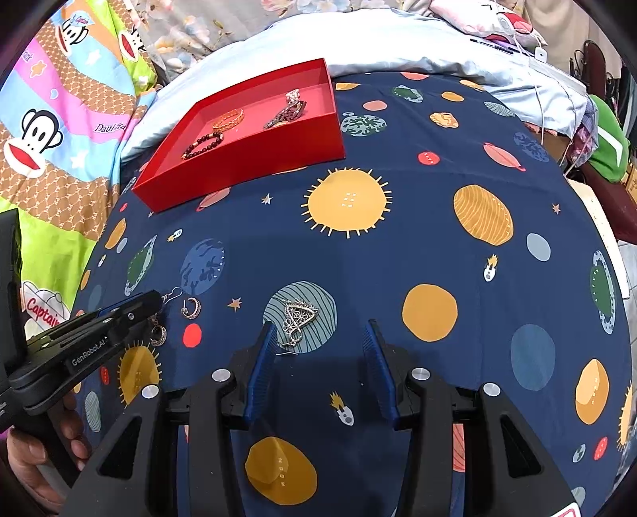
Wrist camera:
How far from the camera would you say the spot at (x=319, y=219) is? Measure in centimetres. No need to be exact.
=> 18cm
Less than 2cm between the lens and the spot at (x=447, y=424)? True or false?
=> false
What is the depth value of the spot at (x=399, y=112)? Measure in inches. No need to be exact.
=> 9in
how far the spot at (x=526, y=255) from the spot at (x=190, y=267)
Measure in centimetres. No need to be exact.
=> 27cm
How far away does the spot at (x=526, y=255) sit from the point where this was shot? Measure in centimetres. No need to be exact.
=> 13cm
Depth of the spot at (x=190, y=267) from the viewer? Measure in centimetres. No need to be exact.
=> 20cm
